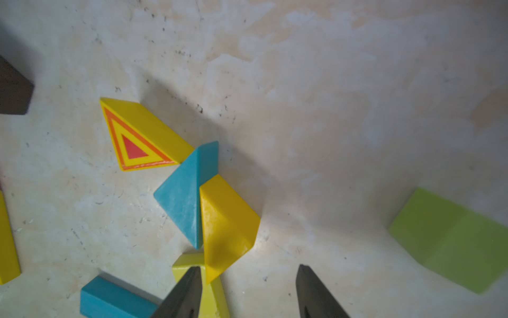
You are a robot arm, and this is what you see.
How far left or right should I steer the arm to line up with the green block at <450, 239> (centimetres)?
right: 8.7 cm
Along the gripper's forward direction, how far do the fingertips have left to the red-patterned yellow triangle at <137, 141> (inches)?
approx. 1.4 in
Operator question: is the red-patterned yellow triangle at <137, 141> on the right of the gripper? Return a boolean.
false
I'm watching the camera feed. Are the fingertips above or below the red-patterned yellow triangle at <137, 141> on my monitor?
below
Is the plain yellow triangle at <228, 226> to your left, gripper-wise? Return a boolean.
true
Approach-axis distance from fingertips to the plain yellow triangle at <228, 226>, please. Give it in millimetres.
approx. 12 mm
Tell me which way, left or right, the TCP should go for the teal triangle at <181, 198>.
left
